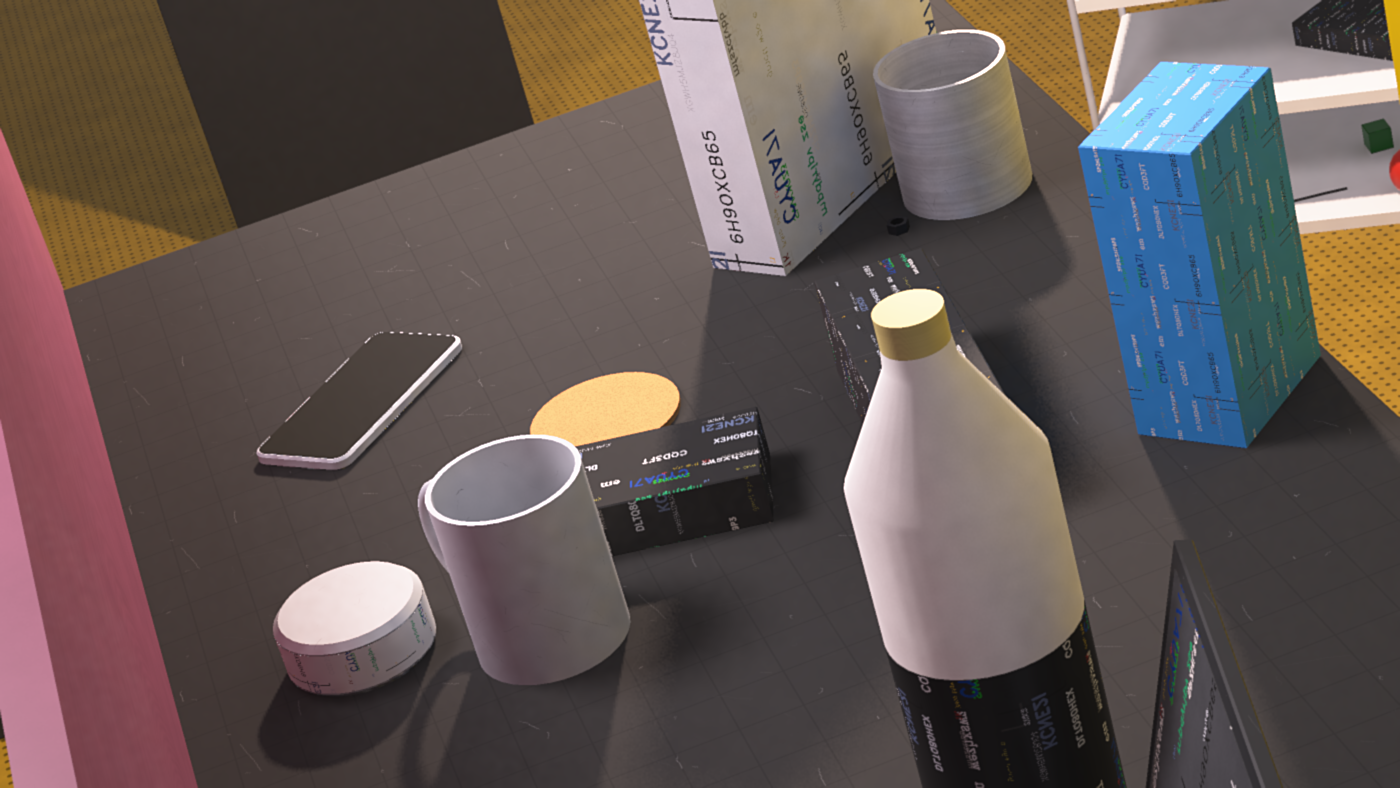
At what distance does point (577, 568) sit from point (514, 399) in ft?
1.03

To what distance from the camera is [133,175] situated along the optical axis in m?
4.82

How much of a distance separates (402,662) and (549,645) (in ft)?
0.31

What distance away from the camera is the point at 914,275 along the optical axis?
1867 mm

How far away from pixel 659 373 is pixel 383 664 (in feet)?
1.04

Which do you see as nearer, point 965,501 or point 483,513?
point 965,501

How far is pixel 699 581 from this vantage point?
176.4 centimetres

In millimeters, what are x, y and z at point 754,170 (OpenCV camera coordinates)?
(34, -139, 2008)

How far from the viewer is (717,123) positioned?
6.574ft

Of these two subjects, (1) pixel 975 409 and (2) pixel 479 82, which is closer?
(1) pixel 975 409

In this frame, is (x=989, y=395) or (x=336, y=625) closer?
(x=989, y=395)

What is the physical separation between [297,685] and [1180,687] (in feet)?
2.02

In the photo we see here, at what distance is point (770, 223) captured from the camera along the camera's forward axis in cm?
202.5

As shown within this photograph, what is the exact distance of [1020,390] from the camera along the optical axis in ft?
6.08

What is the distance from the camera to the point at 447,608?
5.918 ft

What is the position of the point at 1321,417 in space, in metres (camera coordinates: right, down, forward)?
(0.336, 0.013, 1.752)

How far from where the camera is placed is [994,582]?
1333 millimetres
